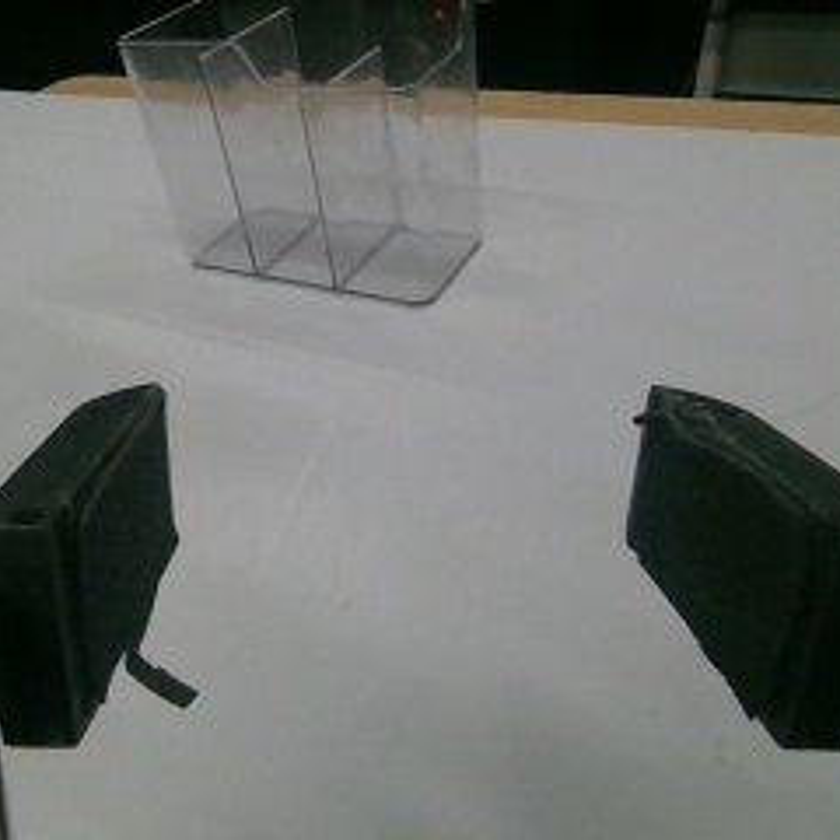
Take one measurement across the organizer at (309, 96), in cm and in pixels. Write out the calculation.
Physical size ≈ 13.3 cm
Opposite edges: (155, 152), (477, 152)
Size in the image = 477 − 155 = 322 px
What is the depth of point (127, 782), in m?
0.18
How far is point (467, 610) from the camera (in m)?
0.20
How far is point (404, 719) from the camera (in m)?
0.18
